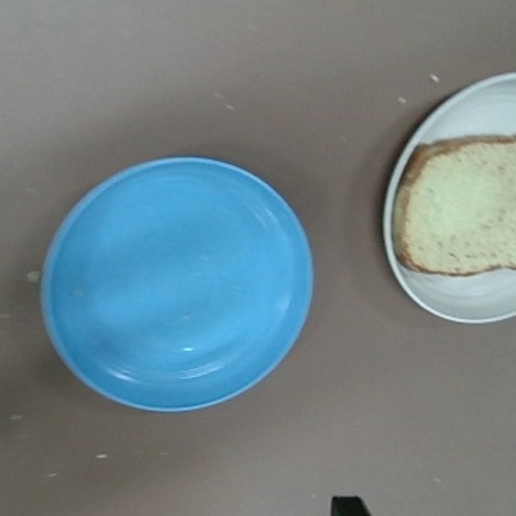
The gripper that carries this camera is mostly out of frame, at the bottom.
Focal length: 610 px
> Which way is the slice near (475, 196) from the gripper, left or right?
Right, that's it.
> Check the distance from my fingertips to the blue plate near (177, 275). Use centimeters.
About 30.5 centimeters straight-line.
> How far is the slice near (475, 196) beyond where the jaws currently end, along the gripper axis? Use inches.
Roughly 12.4 inches.
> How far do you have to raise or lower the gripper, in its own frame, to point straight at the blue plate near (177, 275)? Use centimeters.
The gripper should go 3.8 centimeters up.
